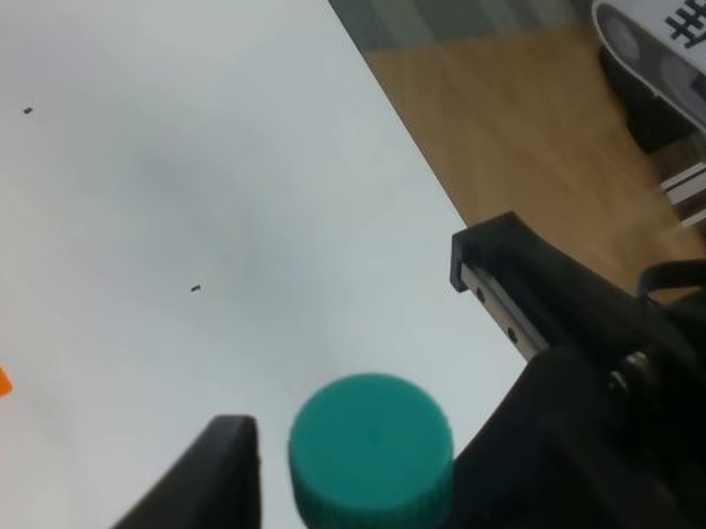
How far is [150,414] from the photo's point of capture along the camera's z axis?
40.9 centimetres

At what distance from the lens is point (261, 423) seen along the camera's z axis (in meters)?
0.455

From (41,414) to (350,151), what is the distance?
0.319 metres

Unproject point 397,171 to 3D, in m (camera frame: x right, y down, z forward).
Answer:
(0.034, -0.072, 0.657)

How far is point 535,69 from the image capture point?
9.424 feet

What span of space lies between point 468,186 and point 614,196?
2.936 ft

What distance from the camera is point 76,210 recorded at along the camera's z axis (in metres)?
0.425

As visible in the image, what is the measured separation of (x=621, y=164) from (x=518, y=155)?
0.750 meters

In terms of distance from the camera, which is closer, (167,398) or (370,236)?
(167,398)

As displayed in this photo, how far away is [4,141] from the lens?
41.2 centimetres

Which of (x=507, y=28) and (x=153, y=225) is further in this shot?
(x=507, y=28)

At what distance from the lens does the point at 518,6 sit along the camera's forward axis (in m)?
3.046

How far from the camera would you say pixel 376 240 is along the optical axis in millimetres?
599

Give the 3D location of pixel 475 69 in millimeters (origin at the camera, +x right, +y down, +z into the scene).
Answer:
(361, -576, 2533)

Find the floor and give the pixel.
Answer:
[521,105]

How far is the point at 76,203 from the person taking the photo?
0.427 m

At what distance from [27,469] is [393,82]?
1885 mm

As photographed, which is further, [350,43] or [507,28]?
[507,28]
